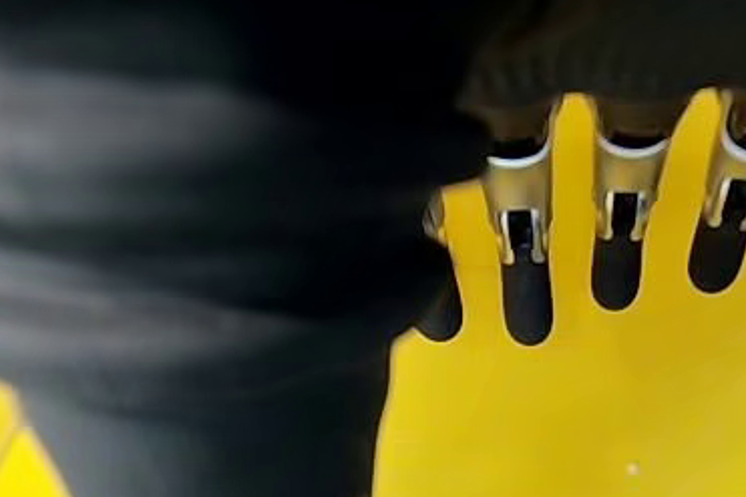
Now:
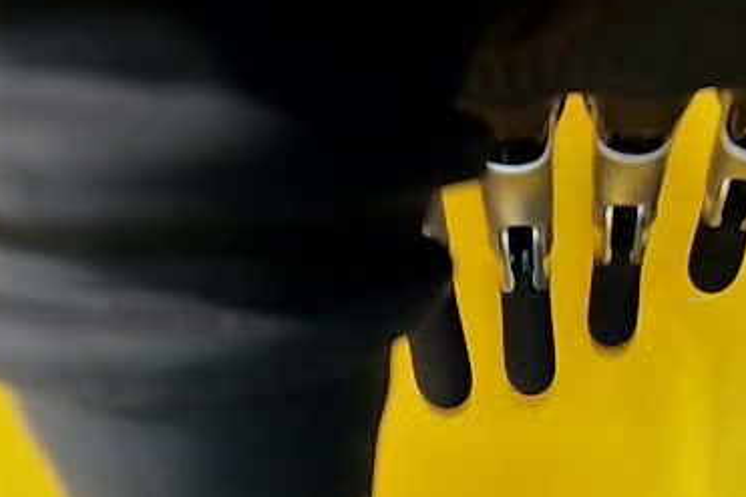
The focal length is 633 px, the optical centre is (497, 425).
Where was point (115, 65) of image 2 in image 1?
on the gripper
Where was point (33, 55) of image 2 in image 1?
on the gripper
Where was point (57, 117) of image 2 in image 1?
on the gripper
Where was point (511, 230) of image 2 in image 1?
on the gripper
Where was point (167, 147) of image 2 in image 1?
on the gripper
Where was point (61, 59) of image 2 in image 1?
on the gripper
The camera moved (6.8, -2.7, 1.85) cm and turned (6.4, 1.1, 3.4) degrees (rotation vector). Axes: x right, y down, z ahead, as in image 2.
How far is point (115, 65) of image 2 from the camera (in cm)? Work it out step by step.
Same point in image 1: it moves with the camera, so can't triangulate
Depth by eye ≈ 4.4 cm
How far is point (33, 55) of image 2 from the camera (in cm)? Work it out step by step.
Same point in image 1: it moves with the camera, so can't triangulate
Depth by eye ≈ 4.2 cm
